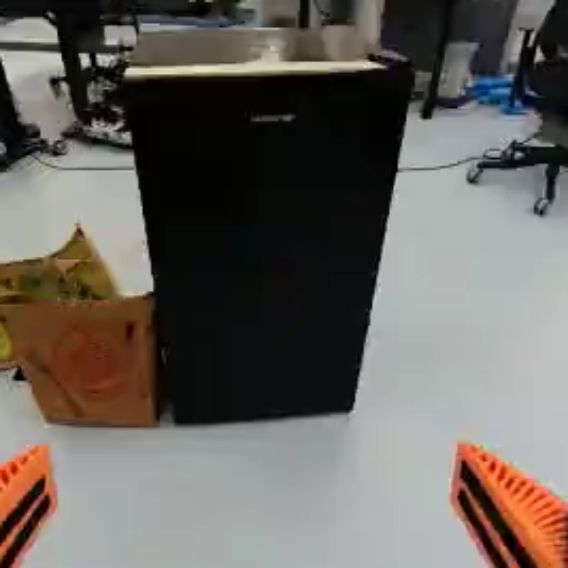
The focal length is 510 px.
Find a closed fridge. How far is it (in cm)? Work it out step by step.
Pixel: (258, 254)
Edge pixels: (147, 248), (383, 242)
Size in pixels = √((383 − 147)² + (248 − 242)²) = 236 px
Real size ≈ 44.0 cm
Distance = focal length × real size / size in pixels = 510 × 44.0 / 236 = 95.1 cm
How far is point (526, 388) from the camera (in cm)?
131.3
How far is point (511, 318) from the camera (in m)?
1.544
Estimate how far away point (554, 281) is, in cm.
168.6
